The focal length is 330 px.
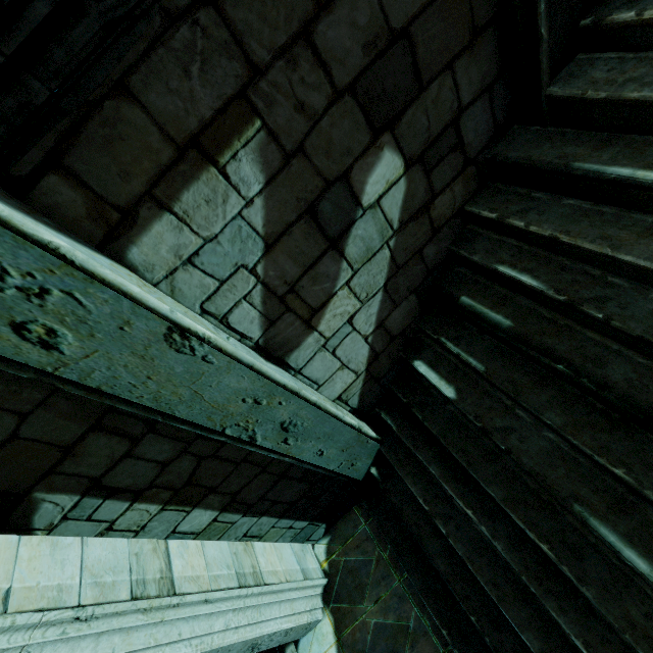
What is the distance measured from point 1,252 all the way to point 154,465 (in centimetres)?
189

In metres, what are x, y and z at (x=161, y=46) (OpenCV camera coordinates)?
(-0.69, -1.17, 1.36)

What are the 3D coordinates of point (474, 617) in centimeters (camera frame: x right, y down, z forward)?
(128, 252, 282)

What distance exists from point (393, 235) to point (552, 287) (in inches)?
45.6

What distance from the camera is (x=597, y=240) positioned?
203cm

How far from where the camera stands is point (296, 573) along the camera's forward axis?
364cm

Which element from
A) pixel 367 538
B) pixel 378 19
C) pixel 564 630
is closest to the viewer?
pixel 378 19

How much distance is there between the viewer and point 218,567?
2.92m

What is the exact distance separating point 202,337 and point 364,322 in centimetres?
148

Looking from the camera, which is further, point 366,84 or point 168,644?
point 168,644

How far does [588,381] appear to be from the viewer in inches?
81.4

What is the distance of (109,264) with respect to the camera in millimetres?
1607

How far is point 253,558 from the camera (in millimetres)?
3326

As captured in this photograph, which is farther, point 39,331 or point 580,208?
point 580,208

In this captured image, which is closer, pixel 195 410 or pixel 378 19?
pixel 378 19

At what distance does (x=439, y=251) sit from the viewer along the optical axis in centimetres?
288

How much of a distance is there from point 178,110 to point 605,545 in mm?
3385

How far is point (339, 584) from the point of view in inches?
152

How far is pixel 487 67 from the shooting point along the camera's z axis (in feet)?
7.11

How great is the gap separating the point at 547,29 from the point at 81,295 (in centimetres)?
294

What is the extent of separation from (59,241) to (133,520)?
250cm

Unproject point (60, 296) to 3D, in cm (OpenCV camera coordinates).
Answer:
(-117, -13, 144)

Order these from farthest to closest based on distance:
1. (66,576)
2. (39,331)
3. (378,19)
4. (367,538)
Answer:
(367,538)
(66,576)
(378,19)
(39,331)
